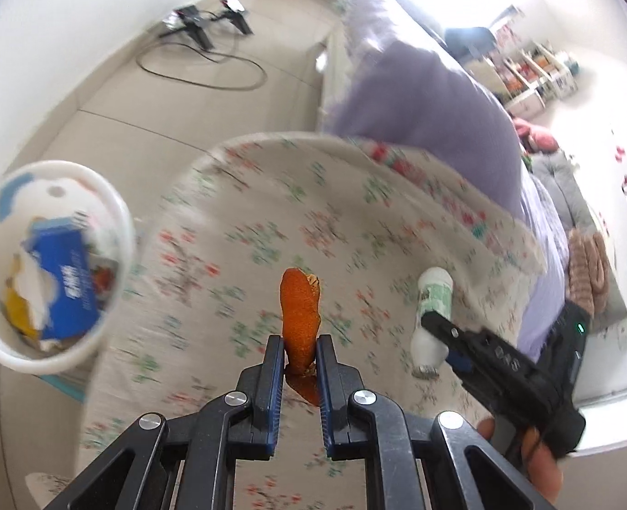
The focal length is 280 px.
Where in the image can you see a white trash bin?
[46,268]

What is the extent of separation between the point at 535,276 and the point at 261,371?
1.848 ft

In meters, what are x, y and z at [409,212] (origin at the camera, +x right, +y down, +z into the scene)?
(0.102, -0.045, 0.284)

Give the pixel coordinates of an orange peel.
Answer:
(299,316)

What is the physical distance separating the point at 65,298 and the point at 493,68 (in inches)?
135.04

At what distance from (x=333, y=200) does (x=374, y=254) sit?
3.29 inches

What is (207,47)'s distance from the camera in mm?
773

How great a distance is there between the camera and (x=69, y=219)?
0.200 meters

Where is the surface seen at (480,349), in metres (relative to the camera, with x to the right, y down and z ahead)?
(0.114, 0.061, 0.158)

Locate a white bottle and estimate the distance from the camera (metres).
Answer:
[437,290], 0.261 metres

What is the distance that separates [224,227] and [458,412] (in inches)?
16.72

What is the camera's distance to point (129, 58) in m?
0.591

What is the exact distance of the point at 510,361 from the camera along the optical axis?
0.450 ft

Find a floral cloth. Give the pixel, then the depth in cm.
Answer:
[310, 220], 29.7 cm

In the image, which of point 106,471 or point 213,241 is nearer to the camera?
point 106,471

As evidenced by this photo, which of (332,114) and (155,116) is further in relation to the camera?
(155,116)

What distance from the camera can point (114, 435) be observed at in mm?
129

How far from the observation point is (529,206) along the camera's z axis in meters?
0.484

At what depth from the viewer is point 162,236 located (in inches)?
8.05

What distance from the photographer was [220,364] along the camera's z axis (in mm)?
198

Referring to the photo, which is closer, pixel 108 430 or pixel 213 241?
pixel 108 430
